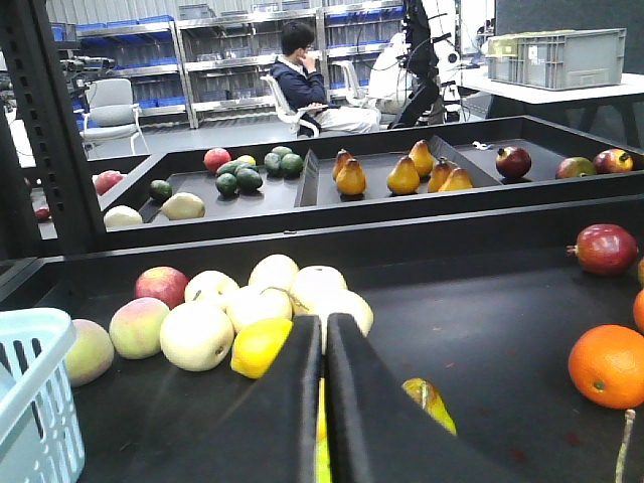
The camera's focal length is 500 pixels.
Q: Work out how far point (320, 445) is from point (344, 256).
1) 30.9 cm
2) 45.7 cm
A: 2
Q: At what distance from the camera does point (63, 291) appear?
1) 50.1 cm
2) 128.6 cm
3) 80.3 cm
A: 3
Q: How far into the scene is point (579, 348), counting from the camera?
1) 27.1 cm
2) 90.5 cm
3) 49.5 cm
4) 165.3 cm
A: 3
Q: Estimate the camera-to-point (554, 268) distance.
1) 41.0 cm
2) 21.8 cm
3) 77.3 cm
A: 3
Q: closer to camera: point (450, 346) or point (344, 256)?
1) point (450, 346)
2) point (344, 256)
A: 1
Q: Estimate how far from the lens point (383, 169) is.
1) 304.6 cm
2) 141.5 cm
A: 2
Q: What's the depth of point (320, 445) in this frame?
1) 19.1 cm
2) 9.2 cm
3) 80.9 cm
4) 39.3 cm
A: 4
